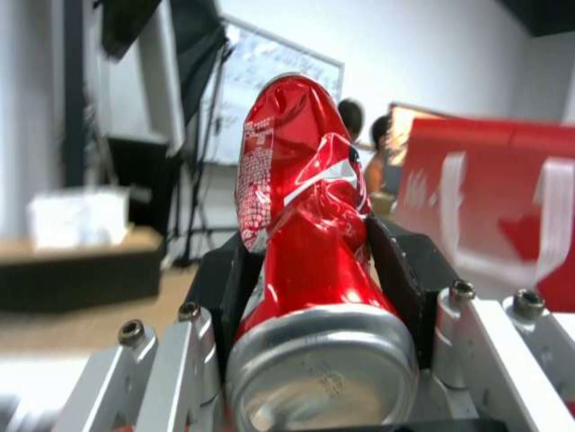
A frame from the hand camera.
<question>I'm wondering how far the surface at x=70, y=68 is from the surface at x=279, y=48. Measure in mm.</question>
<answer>Around 2351 mm, point to point.</answer>
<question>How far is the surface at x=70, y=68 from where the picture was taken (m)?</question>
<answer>It's roughly 0.554 m from the lens.</answer>
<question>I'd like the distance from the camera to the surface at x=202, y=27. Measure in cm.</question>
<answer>The camera is 113.1 cm from the surface at x=202, y=27.</answer>
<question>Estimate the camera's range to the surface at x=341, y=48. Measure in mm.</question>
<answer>3033 mm from the camera.</answer>
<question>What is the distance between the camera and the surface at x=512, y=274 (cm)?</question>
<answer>Close to 34.3 cm.</answer>
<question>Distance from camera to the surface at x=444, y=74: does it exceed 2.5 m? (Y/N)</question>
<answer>Y</answer>
